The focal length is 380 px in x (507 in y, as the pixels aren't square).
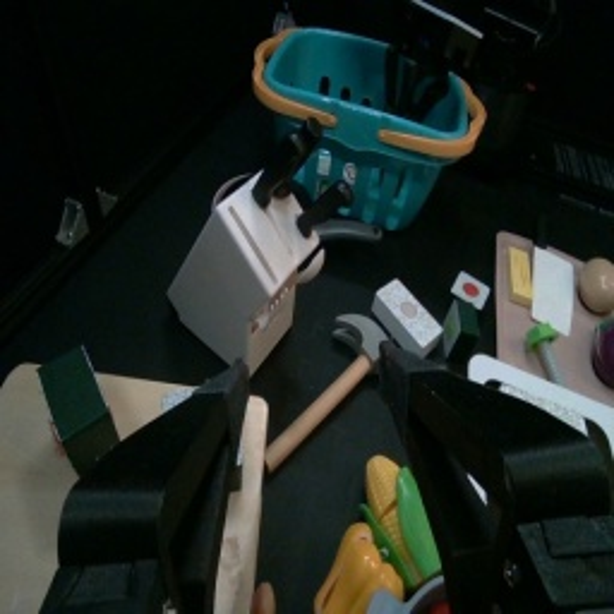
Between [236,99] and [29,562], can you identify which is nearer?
[29,562]

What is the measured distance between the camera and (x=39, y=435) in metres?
0.19

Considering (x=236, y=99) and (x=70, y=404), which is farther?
(x=236, y=99)

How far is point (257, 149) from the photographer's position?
0.63 meters

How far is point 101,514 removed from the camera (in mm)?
69

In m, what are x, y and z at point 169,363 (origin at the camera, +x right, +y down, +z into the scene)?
(-0.140, 0.040, 0.379)

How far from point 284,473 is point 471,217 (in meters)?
0.45

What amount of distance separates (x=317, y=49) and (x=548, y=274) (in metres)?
0.44

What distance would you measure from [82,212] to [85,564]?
430 millimetres

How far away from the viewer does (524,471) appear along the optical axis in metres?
0.07

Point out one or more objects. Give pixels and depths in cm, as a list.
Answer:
- tabletop (145, 241): 47.2 cm

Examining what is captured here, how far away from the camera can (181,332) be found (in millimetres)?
402

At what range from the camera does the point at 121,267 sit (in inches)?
17.40

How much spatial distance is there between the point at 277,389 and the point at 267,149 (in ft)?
1.20

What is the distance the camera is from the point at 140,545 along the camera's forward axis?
69 mm

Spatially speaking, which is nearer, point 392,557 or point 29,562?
point 29,562

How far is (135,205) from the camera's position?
501 millimetres

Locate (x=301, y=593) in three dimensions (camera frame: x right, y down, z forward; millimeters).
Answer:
(-5, 161, 283)
